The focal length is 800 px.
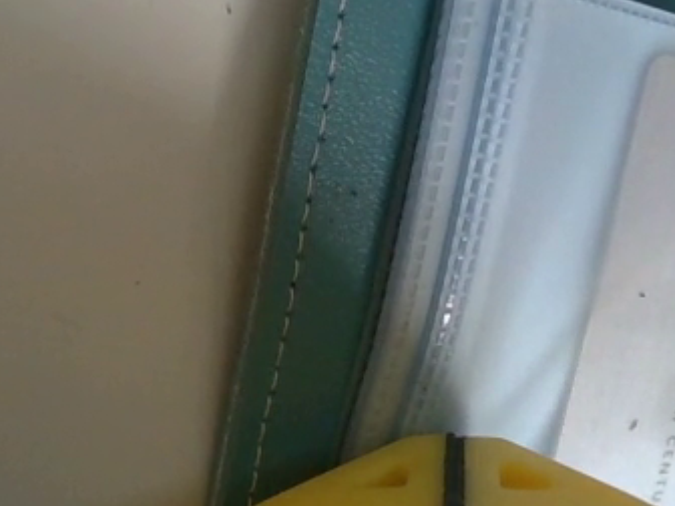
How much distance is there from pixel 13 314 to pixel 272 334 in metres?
0.02

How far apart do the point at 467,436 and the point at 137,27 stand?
5.6cm

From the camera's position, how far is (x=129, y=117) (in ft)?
0.24

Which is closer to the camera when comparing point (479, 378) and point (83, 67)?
point (83, 67)

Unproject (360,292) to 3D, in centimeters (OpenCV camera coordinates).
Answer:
(0.3, 0.4, 8.5)

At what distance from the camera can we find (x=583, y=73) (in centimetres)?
8.5

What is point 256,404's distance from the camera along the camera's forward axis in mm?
84

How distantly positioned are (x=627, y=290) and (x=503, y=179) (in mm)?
27

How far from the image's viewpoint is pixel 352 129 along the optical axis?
0.257ft

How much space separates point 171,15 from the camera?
7.3 cm

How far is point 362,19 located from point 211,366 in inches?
1.50

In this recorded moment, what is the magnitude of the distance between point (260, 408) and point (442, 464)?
20 mm

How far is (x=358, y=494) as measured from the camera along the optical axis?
7.9cm

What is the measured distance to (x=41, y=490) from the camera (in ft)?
0.26

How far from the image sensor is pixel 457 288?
3.37 inches

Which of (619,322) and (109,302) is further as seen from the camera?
(619,322)

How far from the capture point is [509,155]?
8.3 centimetres

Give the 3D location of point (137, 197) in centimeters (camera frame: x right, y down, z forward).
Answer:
(-1.8, -0.5, 7.6)

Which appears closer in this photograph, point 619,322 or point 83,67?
point 83,67

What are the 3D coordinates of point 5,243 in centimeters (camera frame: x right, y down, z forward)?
(-2.8, -0.1, 7.1)
